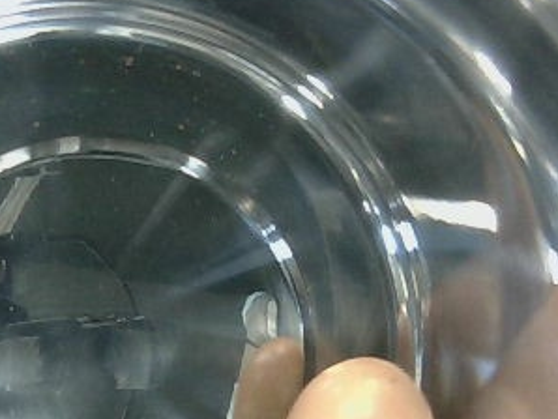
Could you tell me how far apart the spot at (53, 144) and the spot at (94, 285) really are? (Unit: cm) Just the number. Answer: 4.3
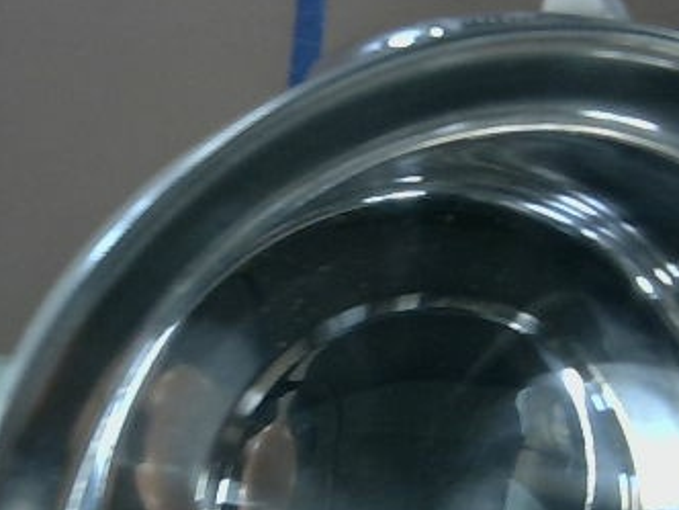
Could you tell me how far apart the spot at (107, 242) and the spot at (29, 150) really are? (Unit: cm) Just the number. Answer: 14.0
